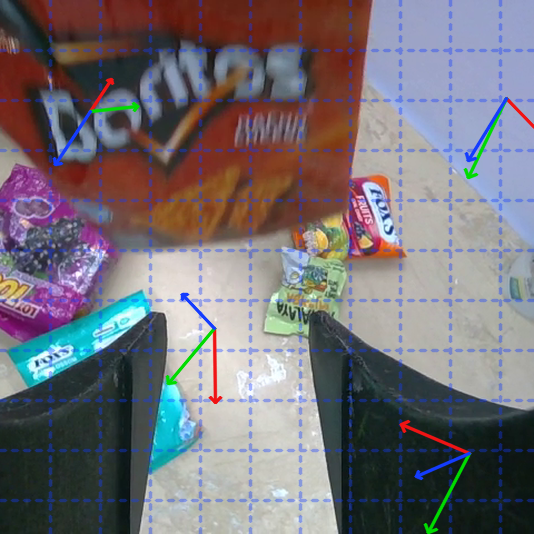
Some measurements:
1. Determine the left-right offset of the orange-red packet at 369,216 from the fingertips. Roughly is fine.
right by 16 centimeters
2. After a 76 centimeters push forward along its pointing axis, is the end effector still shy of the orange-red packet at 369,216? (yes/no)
no
